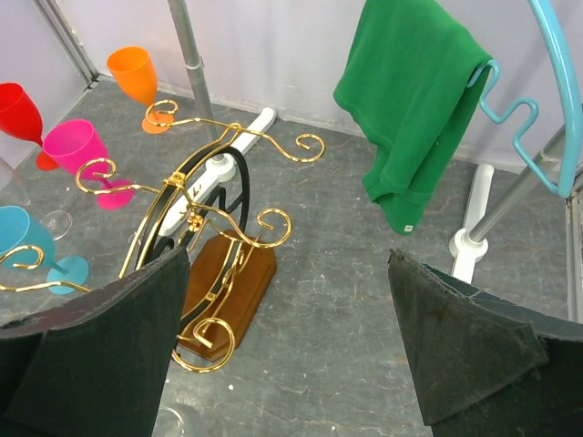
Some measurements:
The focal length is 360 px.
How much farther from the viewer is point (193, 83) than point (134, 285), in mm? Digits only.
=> 434
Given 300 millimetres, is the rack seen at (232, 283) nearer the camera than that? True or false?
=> False
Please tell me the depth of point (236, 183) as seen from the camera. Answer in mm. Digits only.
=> 723
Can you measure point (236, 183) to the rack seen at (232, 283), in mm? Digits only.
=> 223
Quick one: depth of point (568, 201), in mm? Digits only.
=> 669
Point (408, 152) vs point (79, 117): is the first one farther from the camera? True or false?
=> False
